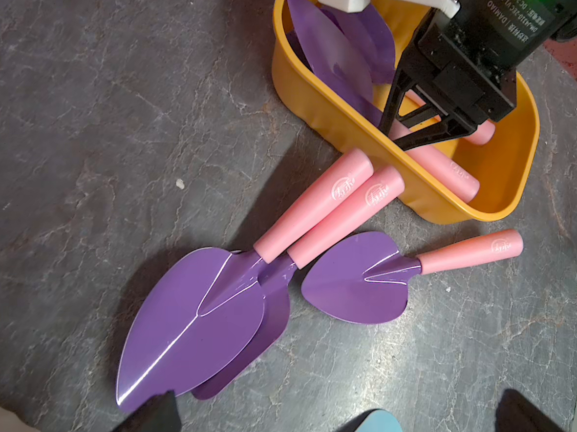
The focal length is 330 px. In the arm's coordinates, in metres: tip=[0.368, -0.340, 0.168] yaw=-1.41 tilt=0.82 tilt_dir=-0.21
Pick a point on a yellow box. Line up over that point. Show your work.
Yellow box: at (512, 170)
Spot straight below the gripper: (257, 360)
Offset right in the image: about 0.216 m
Offset up in the image: about 0.148 m
Image right, in the arm's axes = (cos(yaw), sin(yaw)) = (cos(-1.41), sin(-1.41)) = (0.160, -0.987)
Image up, in the arm's axes = (-sin(yaw), cos(yaw)) = (0.987, 0.160)
Move = offset right * image right + offset up * image up = 0.216 * (0.160, -0.987) + 0.148 * (0.987, 0.160) = (0.181, -0.190) m
Target = tip + move = (0.368, -0.340) + (0.181, -0.190) = (0.549, -0.530) m
Distance to move = sqrt(0.181^2 + (-0.190)^2) = 0.262 m
Lined up already (within 0.02 m)? 0.262 >= 0.02, so no
